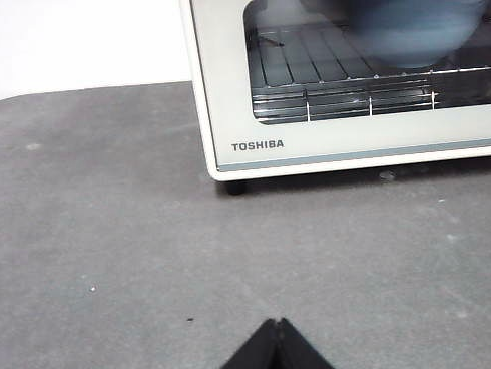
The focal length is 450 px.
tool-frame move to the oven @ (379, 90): Right: 3.1 inches, up: 2.2 inches and forward: 10.4 inches
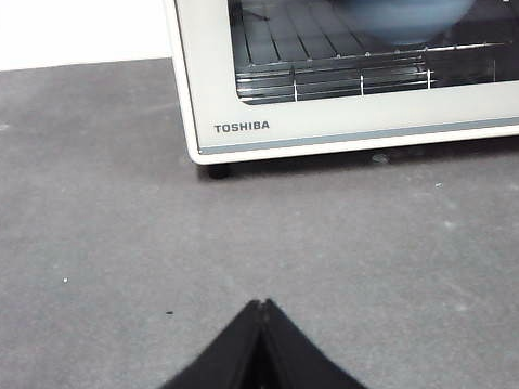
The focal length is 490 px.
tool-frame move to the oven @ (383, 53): Right: 3.4 inches, up: 2.2 inches and forward: 10.4 inches
